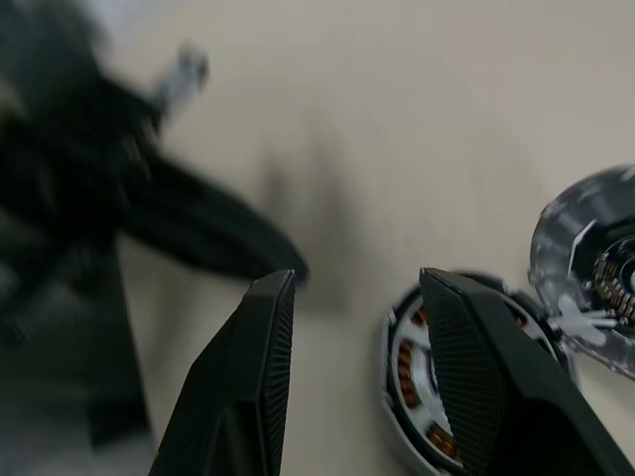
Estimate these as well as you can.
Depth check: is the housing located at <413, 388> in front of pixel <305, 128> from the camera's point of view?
yes
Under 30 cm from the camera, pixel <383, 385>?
yes
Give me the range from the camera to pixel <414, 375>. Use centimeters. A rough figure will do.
16 cm
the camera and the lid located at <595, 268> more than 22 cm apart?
no
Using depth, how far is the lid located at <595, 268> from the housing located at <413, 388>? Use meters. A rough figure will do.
0.09 m
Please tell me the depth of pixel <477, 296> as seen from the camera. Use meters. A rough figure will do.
0.08 m
